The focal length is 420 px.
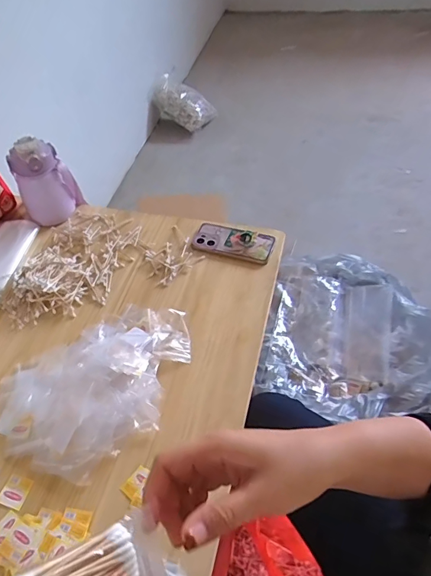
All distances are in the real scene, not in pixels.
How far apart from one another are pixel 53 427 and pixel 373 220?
1467mm

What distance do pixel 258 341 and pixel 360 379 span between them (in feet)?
1.859

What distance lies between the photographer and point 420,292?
4.810 ft

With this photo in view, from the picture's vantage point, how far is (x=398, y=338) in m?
1.206

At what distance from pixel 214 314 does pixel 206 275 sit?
94 millimetres

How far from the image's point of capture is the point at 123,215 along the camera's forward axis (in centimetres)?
94.2

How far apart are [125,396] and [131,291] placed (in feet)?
0.788

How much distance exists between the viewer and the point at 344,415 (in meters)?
1.054

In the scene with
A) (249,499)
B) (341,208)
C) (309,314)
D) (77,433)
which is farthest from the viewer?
(341,208)

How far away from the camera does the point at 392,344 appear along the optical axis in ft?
3.941

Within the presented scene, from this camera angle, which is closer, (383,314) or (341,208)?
(383,314)

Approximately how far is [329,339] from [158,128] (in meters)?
1.534

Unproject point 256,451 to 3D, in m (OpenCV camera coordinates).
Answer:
(0.028, 0.113, 0.289)

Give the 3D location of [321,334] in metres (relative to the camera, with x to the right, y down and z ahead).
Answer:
(0.297, 0.134, 1.223)

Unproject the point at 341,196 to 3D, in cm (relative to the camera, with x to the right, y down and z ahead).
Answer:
(50.0, -36.2, 178.3)

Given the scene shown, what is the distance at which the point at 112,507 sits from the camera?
1.819 feet

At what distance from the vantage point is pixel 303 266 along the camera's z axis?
134.8cm

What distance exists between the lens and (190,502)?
32.0 cm

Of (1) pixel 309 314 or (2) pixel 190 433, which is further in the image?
(1) pixel 309 314

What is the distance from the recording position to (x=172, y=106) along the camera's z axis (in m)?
2.177

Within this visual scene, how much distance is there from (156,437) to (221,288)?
313 mm

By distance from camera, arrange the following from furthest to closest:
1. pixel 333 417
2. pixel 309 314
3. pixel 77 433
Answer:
pixel 309 314, pixel 333 417, pixel 77 433

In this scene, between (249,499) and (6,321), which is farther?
(6,321)
